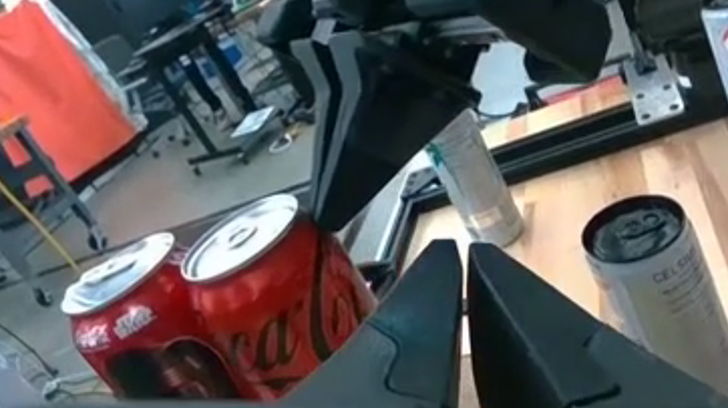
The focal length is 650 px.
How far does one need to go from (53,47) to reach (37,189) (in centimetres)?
135.0

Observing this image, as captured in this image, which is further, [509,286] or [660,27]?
[660,27]

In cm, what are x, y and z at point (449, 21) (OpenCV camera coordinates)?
(3.0, -6.4, 22.2)

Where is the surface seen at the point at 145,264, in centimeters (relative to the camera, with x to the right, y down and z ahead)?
(-9.6, 2.6, 29.8)

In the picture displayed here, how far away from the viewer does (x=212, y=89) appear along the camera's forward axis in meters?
4.763

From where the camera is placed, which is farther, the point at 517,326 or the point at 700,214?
the point at 700,214

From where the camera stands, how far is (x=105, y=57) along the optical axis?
17.168 ft

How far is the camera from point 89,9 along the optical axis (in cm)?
501.6

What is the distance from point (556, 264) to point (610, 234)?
0.856ft

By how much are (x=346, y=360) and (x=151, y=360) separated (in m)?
0.243

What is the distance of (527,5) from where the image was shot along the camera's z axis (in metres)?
0.179

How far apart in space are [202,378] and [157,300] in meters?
0.041

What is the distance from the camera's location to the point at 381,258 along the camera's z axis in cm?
73.8

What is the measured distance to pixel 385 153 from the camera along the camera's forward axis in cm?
25.4

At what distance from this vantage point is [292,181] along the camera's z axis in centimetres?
358.9

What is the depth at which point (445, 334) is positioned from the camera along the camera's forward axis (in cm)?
7.2

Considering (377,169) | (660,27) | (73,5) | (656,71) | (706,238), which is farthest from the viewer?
(73,5)

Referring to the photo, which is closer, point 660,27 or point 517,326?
point 517,326

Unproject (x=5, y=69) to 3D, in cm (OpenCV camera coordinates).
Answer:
(-259.6, -98.2, 480.1)

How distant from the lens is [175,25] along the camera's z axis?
165.07 inches

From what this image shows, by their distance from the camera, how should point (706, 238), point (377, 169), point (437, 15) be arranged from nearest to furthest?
point (437, 15)
point (377, 169)
point (706, 238)

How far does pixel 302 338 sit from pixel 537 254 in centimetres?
40.9
